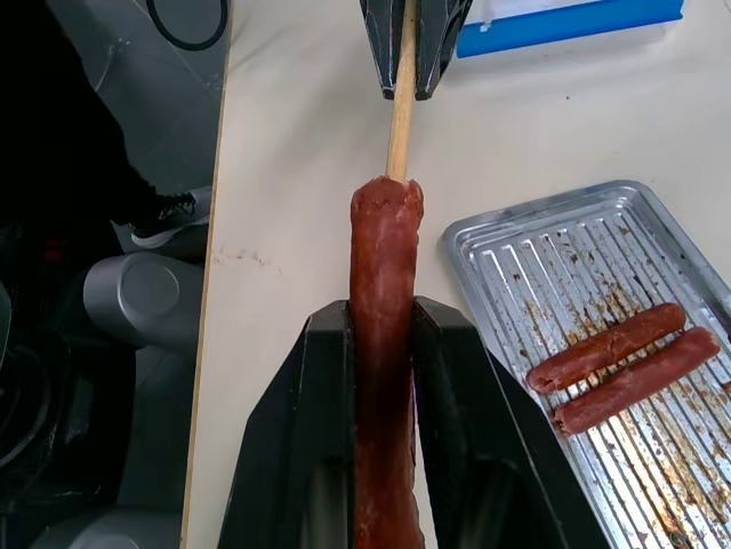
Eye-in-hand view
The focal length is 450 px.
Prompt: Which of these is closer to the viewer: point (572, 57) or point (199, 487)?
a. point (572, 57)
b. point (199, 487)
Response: b

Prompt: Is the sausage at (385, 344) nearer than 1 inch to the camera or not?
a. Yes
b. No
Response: b

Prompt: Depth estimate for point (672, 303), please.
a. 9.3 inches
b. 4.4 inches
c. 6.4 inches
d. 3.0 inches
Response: a

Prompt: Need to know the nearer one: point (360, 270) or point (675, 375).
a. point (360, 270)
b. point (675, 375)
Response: a

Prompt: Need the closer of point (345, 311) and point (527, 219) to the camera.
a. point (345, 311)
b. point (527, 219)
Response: a

